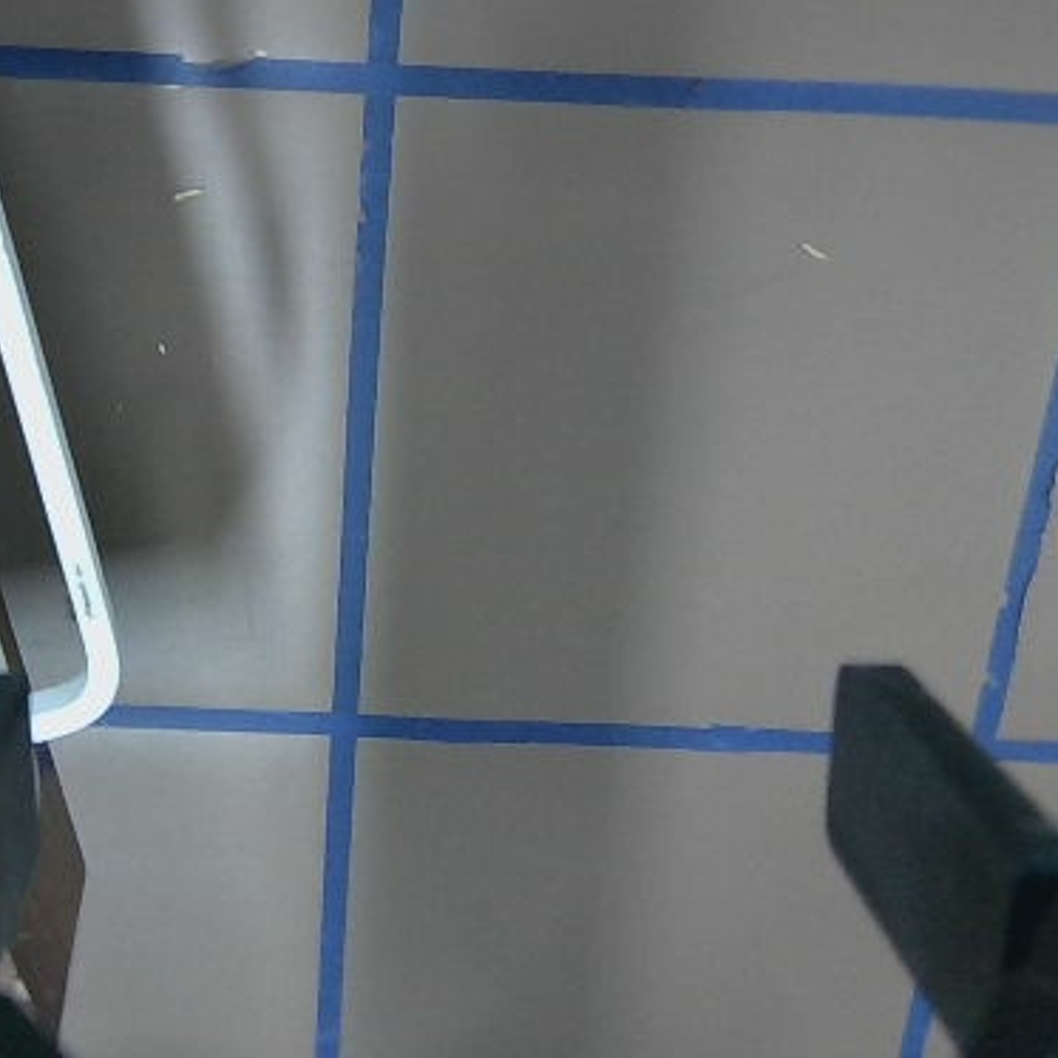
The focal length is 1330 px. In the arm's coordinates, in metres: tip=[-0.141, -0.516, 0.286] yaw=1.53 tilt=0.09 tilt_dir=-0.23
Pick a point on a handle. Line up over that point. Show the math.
Handle: at (69, 704)
Where the gripper would land: (402, 235)
Offset right in the picture ~ -0.083 m
Offset up in the picture ~ -0.085 m
Picture right, in the arm's axes = (cos(yaw), sin(yaw)) = (cos(1.53), sin(1.53)) = (0.041, 0.999)
Picture up, in the arm's axes = (-sin(yaw), cos(yaw)) = (-0.999, 0.041)
Move = offset right * picture right + offset up * picture up = -0.083 * (0.041, 0.999) + (-0.085) * (-0.999, 0.041) = (0.082, -0.086) m
Goal = tip + move = (-0.141, -0.516) + (0.082, -0.086) = (-0.059, -0.602) m
Distance to move = sqrt(0.082**2 + (-0.086)**2) = 0.119 m
Already lined up (within 0.02 m)? 0.119 >= 0.02, so no
